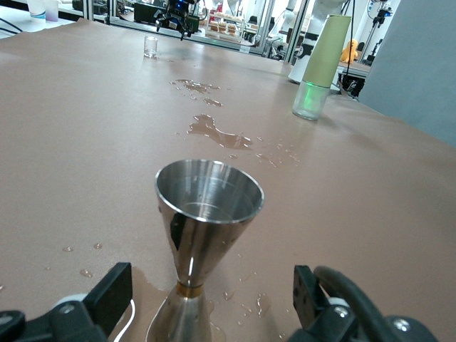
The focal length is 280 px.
### how far is the jigger located at <209, 199> away from the gripper tips
Use inches. Roughly is fine.
Approx. 2 in

